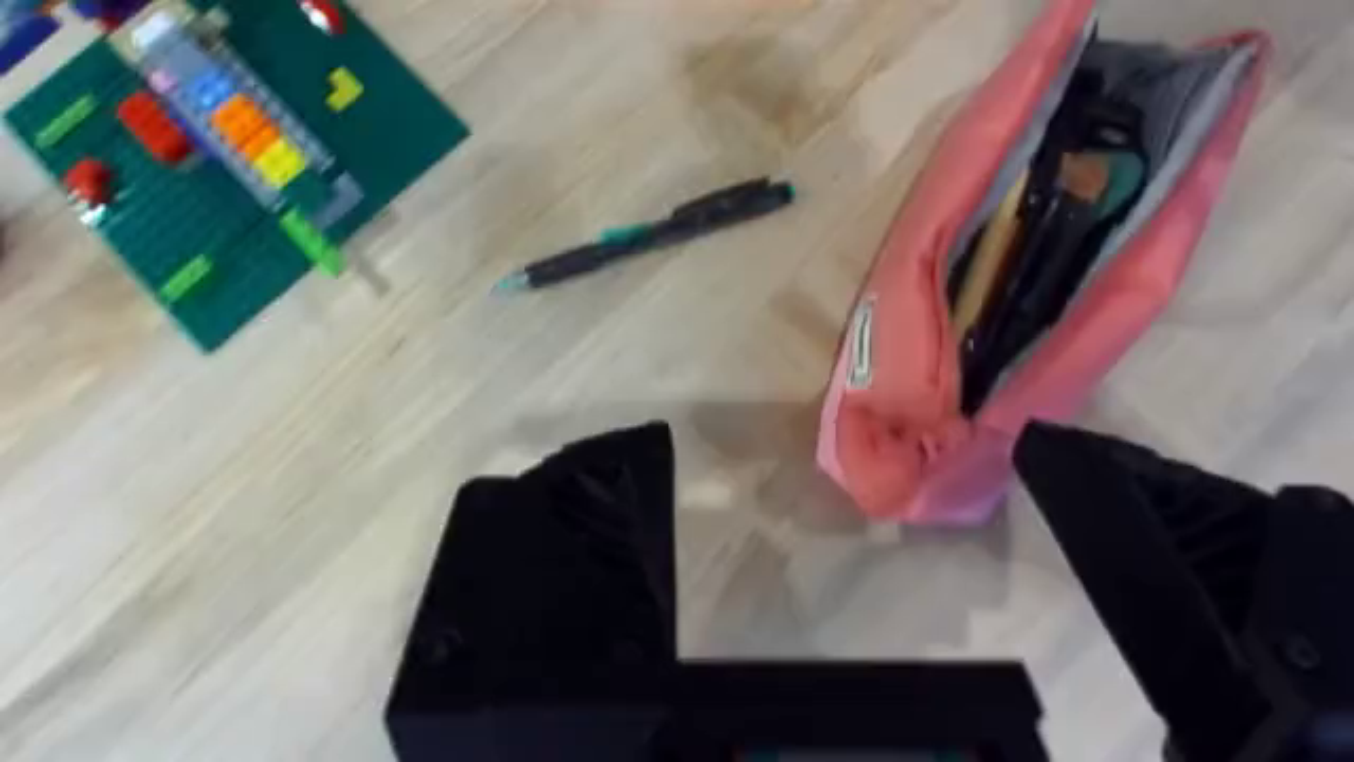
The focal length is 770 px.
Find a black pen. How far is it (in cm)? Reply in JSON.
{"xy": [659, 229], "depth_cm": 35.4}
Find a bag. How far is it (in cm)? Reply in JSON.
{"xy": [910, 458], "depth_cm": 26.4}
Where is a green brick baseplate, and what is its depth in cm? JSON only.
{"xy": [208, 238], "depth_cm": 35.7}
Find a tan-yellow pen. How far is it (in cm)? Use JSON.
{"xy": [995, 252], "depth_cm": 31.8}
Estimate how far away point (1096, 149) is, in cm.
33.0
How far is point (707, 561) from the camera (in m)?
0.338
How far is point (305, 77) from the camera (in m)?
0.369
